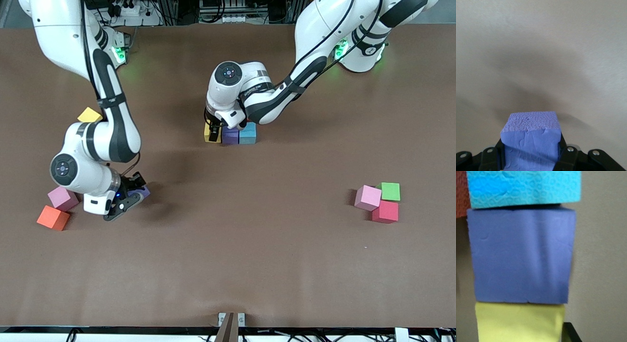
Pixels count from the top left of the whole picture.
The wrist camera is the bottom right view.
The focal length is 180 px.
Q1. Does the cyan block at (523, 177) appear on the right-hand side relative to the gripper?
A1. yes

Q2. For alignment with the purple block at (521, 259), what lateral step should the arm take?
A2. 11 mm to the right

